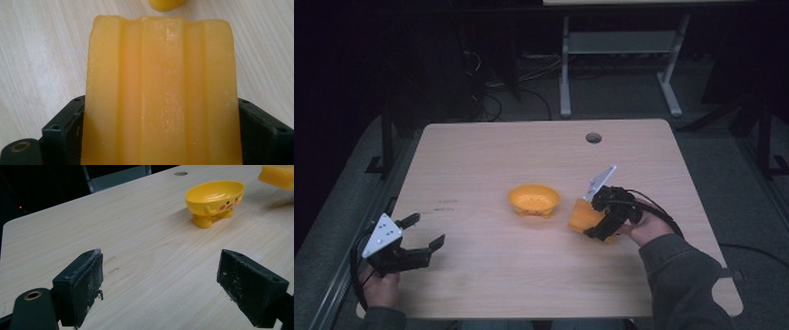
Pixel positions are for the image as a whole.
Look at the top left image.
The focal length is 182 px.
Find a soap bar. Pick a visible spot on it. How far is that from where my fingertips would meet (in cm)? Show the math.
Where the fingertips would meet: pixel (154, 102), depth ~ 11.2 cm
Soap bar: pixel (163, 104), depth ~ 7.6 cm
Forward = object depth - fingertip depth = 7.6 - 11.2 = -3.6 cm
Right of the fingertips ~ 0.1 cm
Down from the fingertips ~ -0.1 cm
Distance = sqrt(forward**2 + right**2 + down**2) = sqrt((-3.6)**2 + 0.1**2 + (-0.1)**2) = 3.6 cm
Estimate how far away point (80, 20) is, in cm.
17.6
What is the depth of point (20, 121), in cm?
15.6
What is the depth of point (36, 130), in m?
0.156
